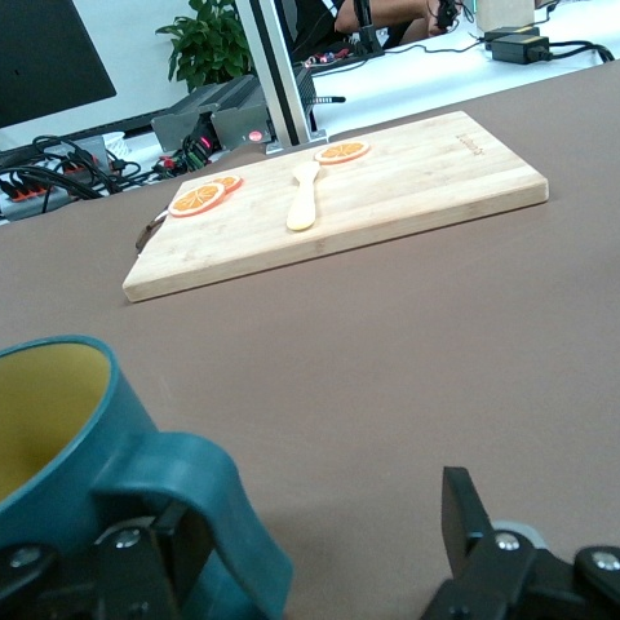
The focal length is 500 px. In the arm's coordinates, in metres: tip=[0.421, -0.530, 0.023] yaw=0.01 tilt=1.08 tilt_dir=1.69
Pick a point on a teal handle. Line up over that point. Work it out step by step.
Teal handle: pixel (211, 516)
Spot straight below the gripper: (352, 556)
Offset right in the image ~ -0.018 m
Offset up in the image ~ -0.028 m (as if seen from straight overhead; perspective puts the point's pixel above the landing spot)
Image right, in the arm's axes = (cos(yaw), sin(yaw)) = (cos(0.01), sin(0.01)) = (1.000, 0.010)
Image up, in the arm's axes = (-sin(yaw), cos(yaw)) = (-0.010, 1.000)
Move = offset right * image right + offset up * image up = -0.018 * (1.000, 0.010) + (-0.028) * (-0.010, 1.000) = (-0.018, -0.028) m
New position = tip + move = (0.421, -0.530) + (-0.018, -0.028) = (0.403, -0.558) m
Distance to move = sqrt((-0.018)**2 + (-0.028)**2) = 0.033 m
Lined up before the move (within 0.02 m)? 0.033 >= 0.02, so no
